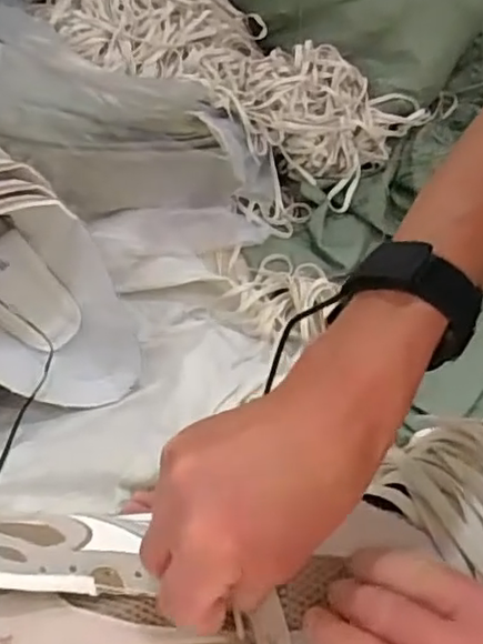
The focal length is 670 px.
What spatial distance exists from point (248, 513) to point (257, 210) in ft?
2.45

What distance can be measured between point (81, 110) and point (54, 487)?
0.43 meters

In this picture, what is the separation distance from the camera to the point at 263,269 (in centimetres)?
89.5

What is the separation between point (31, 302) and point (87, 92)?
0.26 meters

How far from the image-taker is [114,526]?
13.57 inches

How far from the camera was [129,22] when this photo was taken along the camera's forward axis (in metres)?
0.89

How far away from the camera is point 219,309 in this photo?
0.86 meters

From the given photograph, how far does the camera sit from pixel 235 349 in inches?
31.96

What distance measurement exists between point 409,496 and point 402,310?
11.6 centimetres

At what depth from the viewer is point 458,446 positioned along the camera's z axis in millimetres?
363

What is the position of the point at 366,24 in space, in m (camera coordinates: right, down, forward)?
(0.191, -0.455, 0.971)

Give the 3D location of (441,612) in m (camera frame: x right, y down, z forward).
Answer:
(0.072, 0.102, 0.262)

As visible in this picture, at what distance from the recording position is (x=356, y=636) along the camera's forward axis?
269 mm

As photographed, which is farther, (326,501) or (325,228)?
(325,228)

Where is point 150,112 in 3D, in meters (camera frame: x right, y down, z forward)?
(-0.115, -0.266, 0.816)

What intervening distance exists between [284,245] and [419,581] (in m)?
0.70

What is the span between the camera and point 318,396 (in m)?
0.28

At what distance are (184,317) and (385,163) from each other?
1.290ft

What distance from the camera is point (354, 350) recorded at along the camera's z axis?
28.2cm
